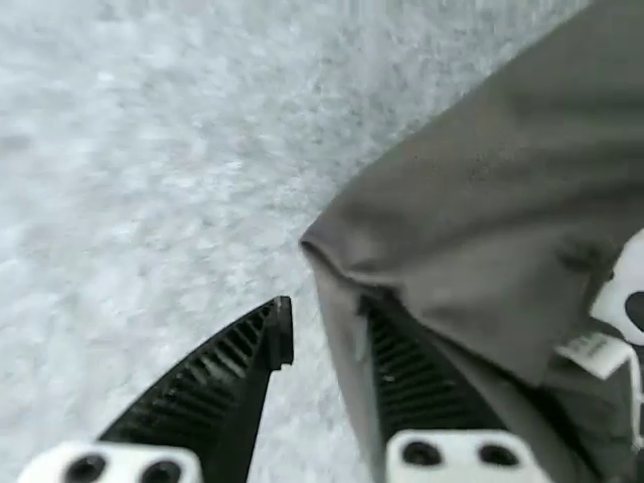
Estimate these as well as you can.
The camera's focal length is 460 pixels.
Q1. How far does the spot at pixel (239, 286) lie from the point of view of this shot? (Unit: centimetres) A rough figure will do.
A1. 17 centimeters

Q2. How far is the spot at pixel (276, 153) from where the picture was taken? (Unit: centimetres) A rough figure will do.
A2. 15 centimeters

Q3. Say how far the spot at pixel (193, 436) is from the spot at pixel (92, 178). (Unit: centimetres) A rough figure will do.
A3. 11 centimeters

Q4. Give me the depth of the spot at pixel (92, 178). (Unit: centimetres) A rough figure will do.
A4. 16 centimeters

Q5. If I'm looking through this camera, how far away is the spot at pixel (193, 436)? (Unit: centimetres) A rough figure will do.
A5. 8 centimeters

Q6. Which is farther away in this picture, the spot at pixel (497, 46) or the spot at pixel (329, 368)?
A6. The spot at pixel (329, 368)

